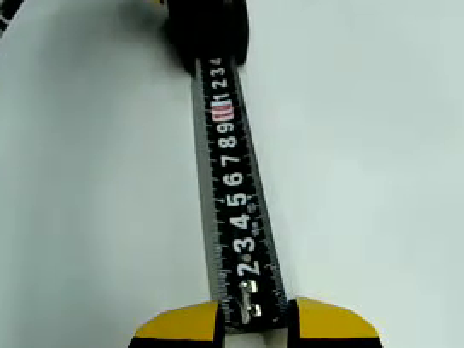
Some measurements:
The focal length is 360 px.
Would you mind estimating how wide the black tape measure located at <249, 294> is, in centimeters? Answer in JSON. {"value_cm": 2.5}
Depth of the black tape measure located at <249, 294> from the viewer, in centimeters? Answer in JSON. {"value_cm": 11.7}
